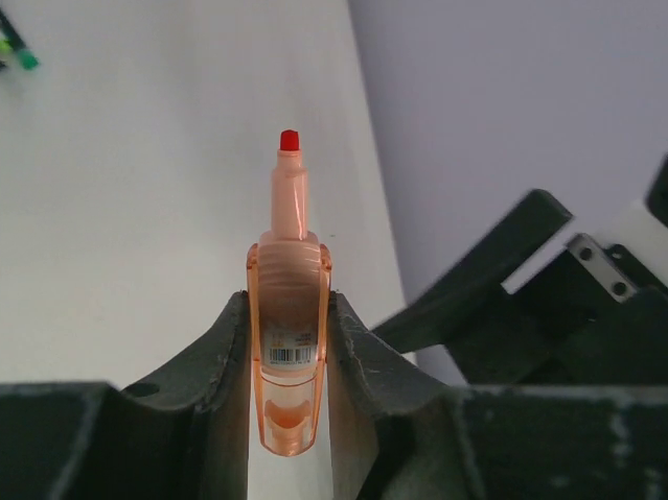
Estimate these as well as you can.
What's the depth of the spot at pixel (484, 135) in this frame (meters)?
About 0.671 m
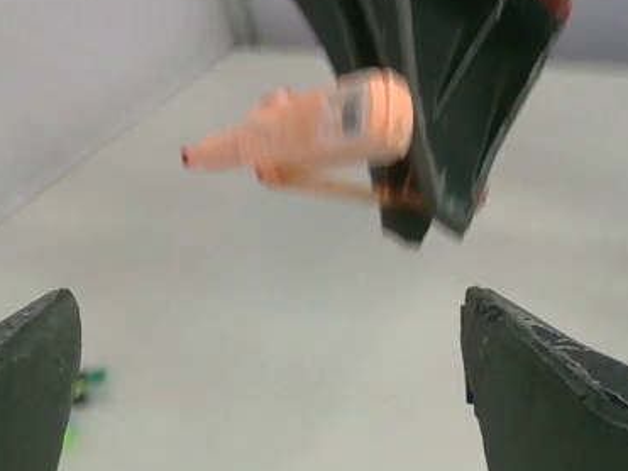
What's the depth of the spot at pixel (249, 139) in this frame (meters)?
About 0.202 m
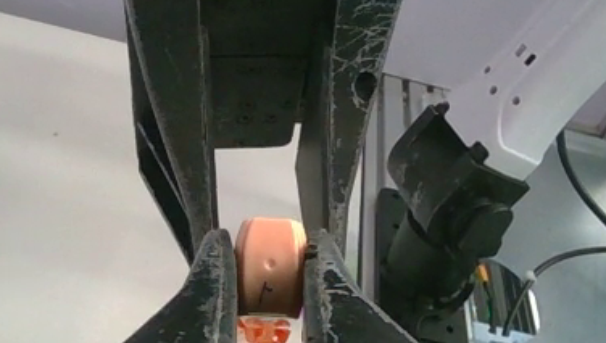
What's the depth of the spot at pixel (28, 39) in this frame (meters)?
About 0.703 m
